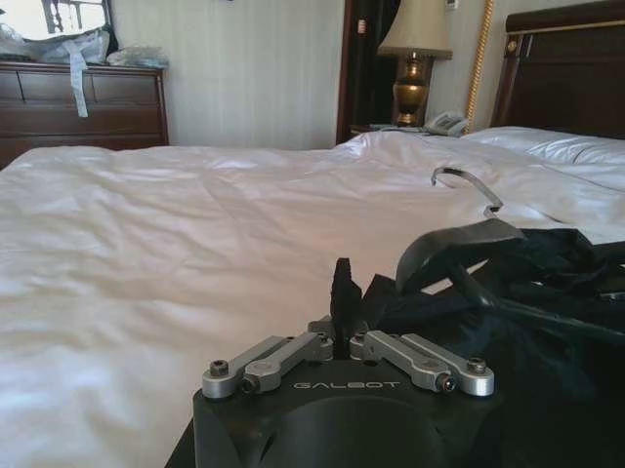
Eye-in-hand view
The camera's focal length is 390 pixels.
What's the distance to the spot at pixel column 122, row 122 from the camera position?
a: 8.79 m
b: 2.46 m
c: 16.61 m
d: 4.65 m
b
Which is further off, the spot at pixel column 363, row 84 or the spot at pixel column 227, row 315?
a: the spot at pixel column 363, row 84
b: the spot at pixel column 227, row 315
a
How much depth separates the spot at pixel column 172, row 384 from the spot at pixel column 205, row 55?
a: 5.56 m
b: 3.85 m
c: 1.85 m
d: 2.67 m
d
Report the point-to-point distance between the spot at pixel column 172, row 384 and the spot at pixel column 263, row 130.
a: 1.09 m
b: 3.29 m
c: 1.89 m
b
Say the depth of the spot at pixel column 329, row 256.
a: 0.17 m
b: 0.09 m
c: 0.31 m
d: 0.56 m
d
